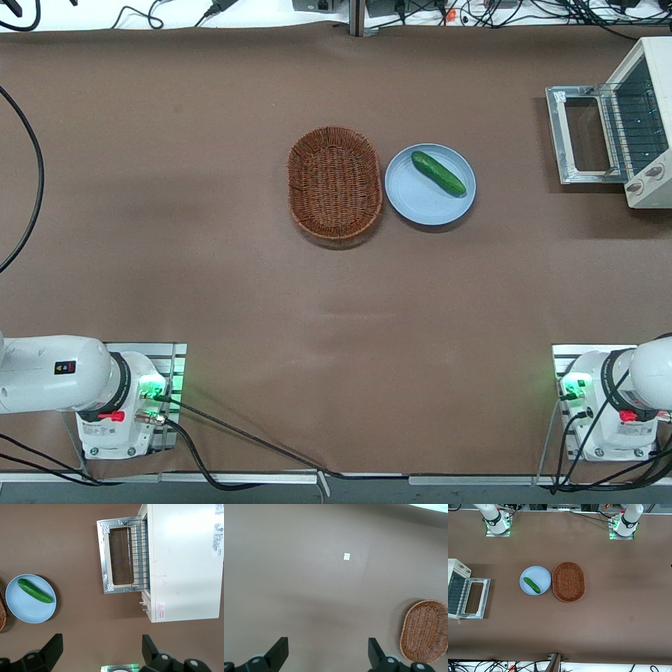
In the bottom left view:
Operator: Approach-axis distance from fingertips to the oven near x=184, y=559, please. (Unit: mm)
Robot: 225 millimeters from the fingertips.
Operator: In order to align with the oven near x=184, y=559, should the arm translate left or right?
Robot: Right, I think.
